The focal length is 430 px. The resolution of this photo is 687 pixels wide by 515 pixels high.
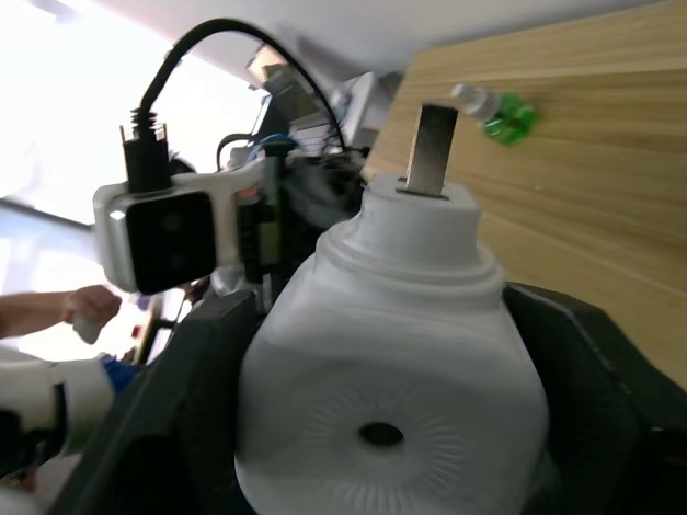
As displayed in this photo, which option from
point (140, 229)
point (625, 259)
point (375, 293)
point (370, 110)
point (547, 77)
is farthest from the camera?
point (370, 110)

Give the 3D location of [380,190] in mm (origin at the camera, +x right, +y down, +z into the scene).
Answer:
(7, -12, 75)

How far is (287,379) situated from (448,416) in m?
0.03

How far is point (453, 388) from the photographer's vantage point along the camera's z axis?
0.229 feet

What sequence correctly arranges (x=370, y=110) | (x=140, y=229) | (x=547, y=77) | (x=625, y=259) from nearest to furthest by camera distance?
(x=140, y=229)
(x=625, y=259)
(x=547, y=77)
(x=370, y=110)

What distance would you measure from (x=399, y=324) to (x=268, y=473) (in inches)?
1.53

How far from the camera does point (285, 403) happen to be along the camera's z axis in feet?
0.24

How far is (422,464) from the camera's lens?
7.8 centimetres

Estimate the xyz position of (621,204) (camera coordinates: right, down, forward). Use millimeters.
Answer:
(189, -36, 285)

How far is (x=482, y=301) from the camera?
7.3 cm

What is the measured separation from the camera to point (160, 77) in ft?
0.57

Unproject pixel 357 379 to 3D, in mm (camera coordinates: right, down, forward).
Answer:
(2, 21, 72)

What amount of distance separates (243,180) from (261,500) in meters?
0.14

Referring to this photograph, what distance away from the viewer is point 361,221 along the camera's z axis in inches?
3.08

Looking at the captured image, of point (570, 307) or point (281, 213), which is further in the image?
point (281, 213)

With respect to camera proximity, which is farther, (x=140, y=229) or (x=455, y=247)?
(x=140, y=229)

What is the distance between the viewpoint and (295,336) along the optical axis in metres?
0.07

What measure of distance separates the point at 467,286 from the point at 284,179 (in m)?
0.12

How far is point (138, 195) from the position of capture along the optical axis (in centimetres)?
16.4

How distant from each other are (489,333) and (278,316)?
3.6cm

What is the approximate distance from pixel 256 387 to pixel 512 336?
0.148ft

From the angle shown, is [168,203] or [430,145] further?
[168,203]

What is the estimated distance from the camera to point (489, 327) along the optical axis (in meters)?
0.07
